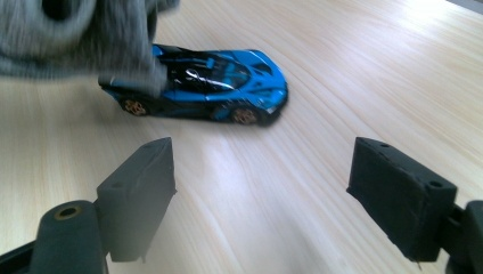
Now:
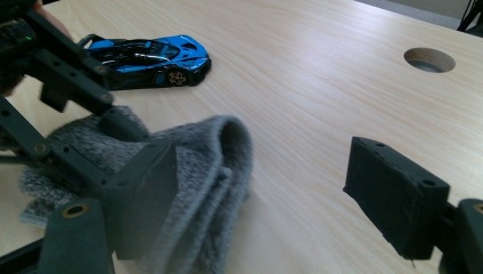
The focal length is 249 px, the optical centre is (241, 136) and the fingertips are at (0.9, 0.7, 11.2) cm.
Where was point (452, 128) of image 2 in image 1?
out of view
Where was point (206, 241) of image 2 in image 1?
out of view
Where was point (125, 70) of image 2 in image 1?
[177, 97]
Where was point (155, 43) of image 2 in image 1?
[218, 61]
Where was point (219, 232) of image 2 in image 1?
out of view
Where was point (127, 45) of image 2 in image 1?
[181, 60]
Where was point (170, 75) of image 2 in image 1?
[235, 112]
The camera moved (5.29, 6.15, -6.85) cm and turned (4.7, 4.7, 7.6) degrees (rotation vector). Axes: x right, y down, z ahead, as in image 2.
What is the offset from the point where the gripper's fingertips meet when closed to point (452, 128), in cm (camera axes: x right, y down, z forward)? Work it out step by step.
In image 1: out of view, so can't triangulate
Depth by eye ≈ 20.6 cm
Right of the camera ≈ 17.7 cm
Down from the camera ≈ -0.7 cm
Offset = (right, down, depth) − fingertips = (17.7, -0.7, 20.6) − (0.9, 0.7, 11.2) = (16.8, -1.4, 9.4) cm
Is that point where the fingertips would close? no
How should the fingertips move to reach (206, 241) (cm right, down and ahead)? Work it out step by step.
In image 1: out of view, so can't triangulate
Depth by eye ≈ 14.7 cm
Right of the camera = (x − centre x) × depth / focal length = (206 − 241) × 14.7 / 249 = -2.1 cm
Down from the camera = (y − centre y) × depth / focal length = (241 − 136) × 14.7 / 249 = 6.2 cm
Offset = (right, down, depth) − fingertips = (-2.1, 6.2, 14.7) − (0.9, 0.7, 11.2) = (-3.0, 5.5, 3.5) cm
Is that point where the fingertips would close? no
